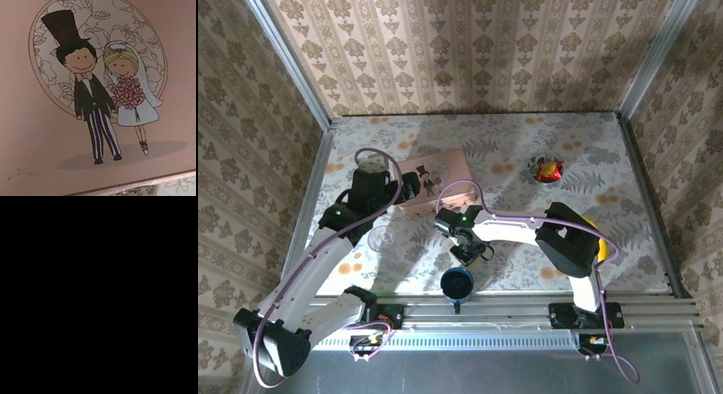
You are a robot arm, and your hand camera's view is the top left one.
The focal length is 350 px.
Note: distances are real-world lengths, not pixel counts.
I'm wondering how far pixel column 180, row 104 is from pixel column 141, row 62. About 4.5 cm.
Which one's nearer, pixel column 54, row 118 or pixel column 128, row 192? Pixel column 54, row 118.
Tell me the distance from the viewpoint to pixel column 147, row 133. About 27.2 cm.
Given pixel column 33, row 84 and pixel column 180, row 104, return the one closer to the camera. Pixel column 33, row 84.
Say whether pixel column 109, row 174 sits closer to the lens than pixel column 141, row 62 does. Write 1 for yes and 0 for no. 1
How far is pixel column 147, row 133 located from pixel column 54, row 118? About 7.3 cm.
